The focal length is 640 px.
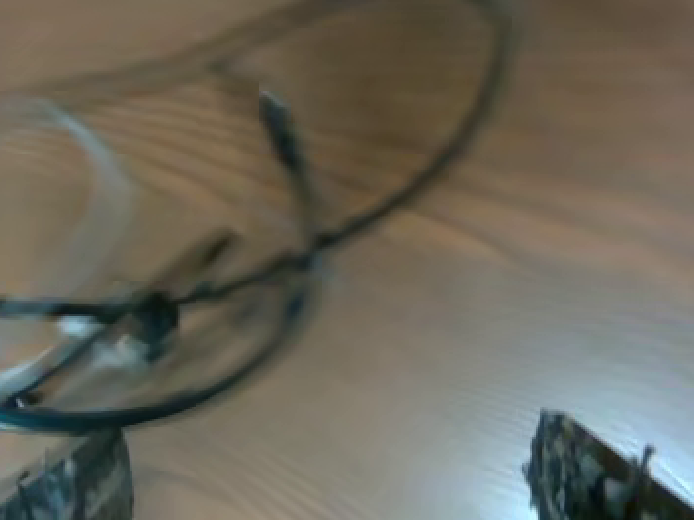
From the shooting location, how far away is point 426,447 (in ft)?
0.997

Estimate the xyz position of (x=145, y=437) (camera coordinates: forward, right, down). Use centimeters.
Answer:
(46.0, -14.7, 12.9)

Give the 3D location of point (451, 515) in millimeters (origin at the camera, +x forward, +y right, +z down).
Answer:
(295, 47, 116)

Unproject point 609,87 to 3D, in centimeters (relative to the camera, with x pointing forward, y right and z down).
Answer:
(24.9, 10.0, -6.6)

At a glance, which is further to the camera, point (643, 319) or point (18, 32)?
point (18, 32)

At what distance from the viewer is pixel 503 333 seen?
27.8 centimetres

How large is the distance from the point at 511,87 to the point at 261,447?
0.795 ft

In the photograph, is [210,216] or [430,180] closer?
[430,180]

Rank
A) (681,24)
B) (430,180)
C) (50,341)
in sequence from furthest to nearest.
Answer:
(50,341), (430,180), (681,24)

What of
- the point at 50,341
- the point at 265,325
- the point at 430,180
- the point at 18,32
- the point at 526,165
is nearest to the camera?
the point at 526,165

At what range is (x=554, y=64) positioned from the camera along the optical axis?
263mm

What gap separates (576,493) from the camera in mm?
85

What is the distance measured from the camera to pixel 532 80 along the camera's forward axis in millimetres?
269

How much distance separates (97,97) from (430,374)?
36.3cm

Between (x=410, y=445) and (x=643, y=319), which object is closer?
(x=643, y=319)

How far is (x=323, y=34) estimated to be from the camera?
345 mm

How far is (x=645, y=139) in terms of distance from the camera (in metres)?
0.241

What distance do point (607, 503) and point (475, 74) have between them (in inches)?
9.40

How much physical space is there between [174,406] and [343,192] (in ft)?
0.668

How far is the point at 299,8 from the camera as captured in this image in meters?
0.357

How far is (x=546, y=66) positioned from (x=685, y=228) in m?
0.085

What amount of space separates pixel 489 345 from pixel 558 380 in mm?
33

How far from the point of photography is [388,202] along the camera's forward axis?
317 mm
